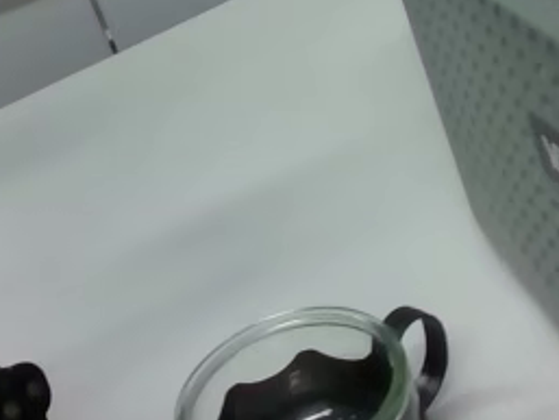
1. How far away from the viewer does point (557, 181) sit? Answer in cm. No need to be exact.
37 cm
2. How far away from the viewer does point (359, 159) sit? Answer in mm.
589 mm
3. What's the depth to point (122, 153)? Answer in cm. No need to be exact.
66 cm
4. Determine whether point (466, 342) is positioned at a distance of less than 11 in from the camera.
Nope
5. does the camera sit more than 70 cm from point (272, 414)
Nope
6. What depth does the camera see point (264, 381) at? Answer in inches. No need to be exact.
17 in
